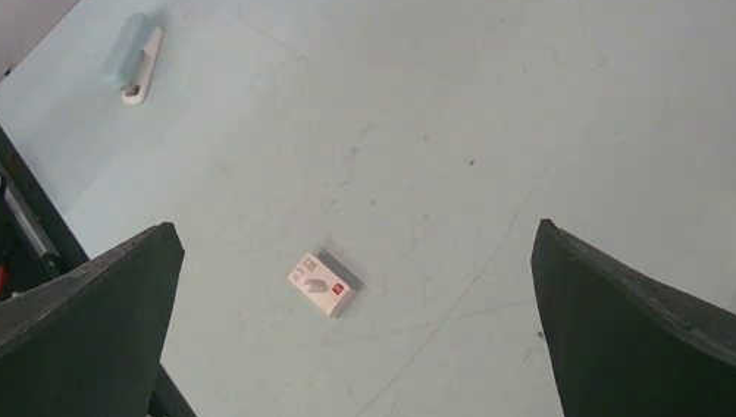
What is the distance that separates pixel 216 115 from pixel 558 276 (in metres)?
0.595

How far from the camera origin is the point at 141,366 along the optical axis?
0.124 metres

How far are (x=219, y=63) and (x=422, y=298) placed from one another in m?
0.363

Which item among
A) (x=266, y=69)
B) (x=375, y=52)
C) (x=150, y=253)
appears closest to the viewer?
(x=150, y=253)

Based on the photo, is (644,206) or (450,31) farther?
(450,31)

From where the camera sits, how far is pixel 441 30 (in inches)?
24.17

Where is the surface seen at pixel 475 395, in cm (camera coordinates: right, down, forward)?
(8.1, 14.0, 48.7)

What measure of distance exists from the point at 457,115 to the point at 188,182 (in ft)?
0.943

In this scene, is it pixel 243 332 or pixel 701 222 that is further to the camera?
pixel 243 332

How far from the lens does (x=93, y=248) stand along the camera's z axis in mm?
672

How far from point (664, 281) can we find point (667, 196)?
6.6 centimetres

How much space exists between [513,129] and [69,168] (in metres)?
0.507

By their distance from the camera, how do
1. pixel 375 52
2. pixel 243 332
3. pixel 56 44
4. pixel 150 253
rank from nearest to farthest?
pixel 150 253 → pixel 243 332 → pixel 375 52 → pixel 56 44

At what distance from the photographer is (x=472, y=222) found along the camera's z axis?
0.535 meters

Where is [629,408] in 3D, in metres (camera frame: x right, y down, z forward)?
(0.040, 0.030, 0.099)

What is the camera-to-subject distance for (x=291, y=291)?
0.573 meters

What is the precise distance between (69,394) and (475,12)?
0.577 metres

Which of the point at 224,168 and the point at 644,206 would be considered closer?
the point at 644,206

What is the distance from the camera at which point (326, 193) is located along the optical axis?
1.954ft

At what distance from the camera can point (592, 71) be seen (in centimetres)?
54.3

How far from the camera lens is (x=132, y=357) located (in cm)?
11.9

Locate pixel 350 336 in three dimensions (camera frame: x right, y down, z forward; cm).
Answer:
(-1.5, 10.7, 53.9)

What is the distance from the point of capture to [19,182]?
0.755m
